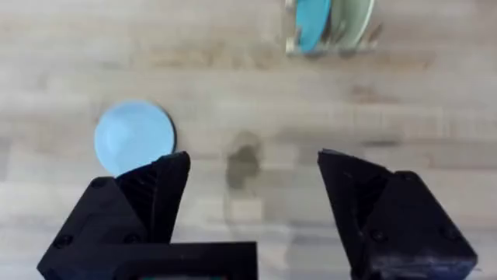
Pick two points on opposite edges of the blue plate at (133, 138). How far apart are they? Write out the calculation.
Real span ≈ 11.8 cm
Edge pixels: (95, 148), (171, 119)
Span in the image = √((171 − 95)² + (148 − 119)²) = 81 px
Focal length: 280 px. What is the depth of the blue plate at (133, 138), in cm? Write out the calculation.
Distance from the camera = focal length × real span / span in the image = 280 × 11.8 / 81 = 40.8 cm
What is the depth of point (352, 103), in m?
0.40
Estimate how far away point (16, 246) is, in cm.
40.8
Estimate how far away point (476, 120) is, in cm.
39.6
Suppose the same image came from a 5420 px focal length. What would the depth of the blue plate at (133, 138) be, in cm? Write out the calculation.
Distance from the camera = focal length × real span / span in the image = 5420 × 11.8 / 81 = 789.6 cm
